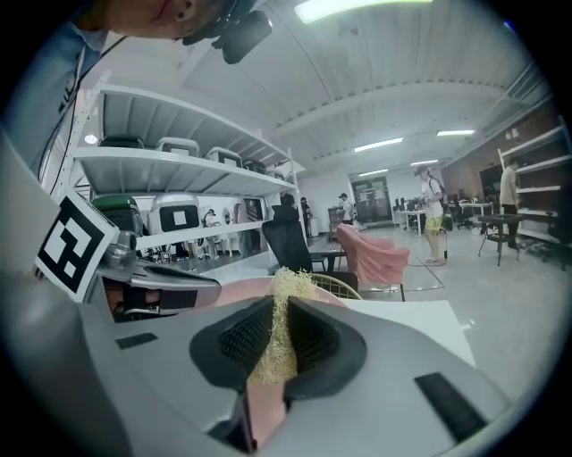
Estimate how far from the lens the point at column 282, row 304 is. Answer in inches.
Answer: Looks like 4.3 inches.
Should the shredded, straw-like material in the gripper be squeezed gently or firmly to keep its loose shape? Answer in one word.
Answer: Gently
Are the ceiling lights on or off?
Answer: They are on.
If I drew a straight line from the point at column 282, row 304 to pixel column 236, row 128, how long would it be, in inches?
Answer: ~52.3 inches
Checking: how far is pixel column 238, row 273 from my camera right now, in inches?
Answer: Close to 44.1 inches.
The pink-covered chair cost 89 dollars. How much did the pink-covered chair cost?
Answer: 89 dollars
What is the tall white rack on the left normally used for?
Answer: It is used for storing things on its shelves.
